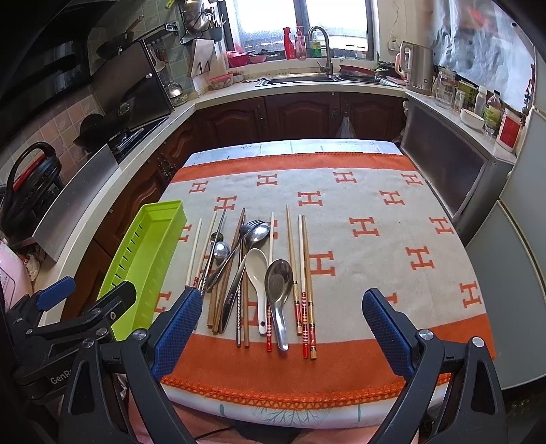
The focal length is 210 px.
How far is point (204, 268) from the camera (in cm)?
32.7
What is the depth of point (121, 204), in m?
0.455
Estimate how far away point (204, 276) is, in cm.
31.1
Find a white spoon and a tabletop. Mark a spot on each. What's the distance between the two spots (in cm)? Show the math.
White spoon: pixel (257, 270), depth ≈ 30.8 cm
Tabletop: pixel (392, 273), depth ≈ 28.5 cm
Gap across the image ≈ 20.7 cm
Depth gap = 30.8 − 28.5 = 2.3 cm
Total distance = √(gap across the image² + depth gap²) = √(20.7² + 2.3²) = 20.8 cm
